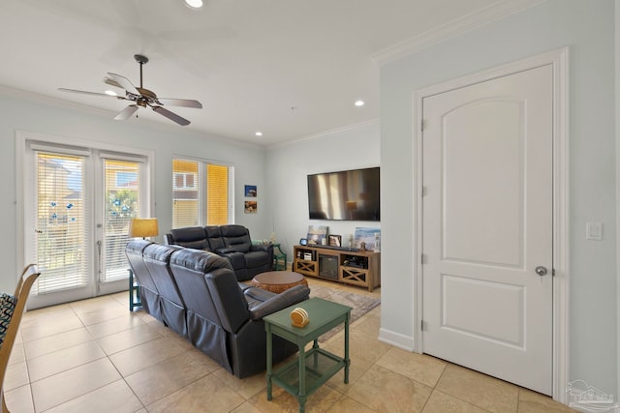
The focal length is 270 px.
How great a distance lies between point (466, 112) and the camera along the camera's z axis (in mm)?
2256

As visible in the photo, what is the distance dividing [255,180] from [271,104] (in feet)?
8.88

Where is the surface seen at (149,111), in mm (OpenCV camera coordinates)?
(-2486, -1472, 4254)

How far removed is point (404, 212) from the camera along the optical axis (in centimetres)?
259

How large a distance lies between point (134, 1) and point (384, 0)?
5.99 ft

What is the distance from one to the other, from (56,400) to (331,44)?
3559 millimetres

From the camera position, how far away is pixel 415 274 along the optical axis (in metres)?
2.52

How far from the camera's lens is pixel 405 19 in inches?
87.7

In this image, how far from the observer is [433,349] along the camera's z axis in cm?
245

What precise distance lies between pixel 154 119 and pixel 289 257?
3.79m

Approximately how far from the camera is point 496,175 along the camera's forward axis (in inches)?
83.7

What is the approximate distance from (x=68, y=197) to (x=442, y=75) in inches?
196

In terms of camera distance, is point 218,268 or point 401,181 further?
point 401,181

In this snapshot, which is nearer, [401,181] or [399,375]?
[399,375]

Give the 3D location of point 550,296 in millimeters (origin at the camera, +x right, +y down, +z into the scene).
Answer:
(1688, 632, 1924)

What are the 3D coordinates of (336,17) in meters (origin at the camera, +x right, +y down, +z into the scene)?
(0.21, -1.51, 2.20)

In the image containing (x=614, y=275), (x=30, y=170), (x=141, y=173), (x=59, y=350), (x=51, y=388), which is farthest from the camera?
(x=141, y=173)

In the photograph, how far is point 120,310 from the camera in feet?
11.8

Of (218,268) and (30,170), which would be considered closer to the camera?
(218,268)

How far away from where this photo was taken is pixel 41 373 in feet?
7.39

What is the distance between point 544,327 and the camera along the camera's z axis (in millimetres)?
1944

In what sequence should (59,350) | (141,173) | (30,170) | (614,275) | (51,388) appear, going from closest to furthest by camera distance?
(614,275) → (51,388) → (59,350) → (30,170) → (141,173)

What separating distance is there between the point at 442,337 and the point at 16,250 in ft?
16.7
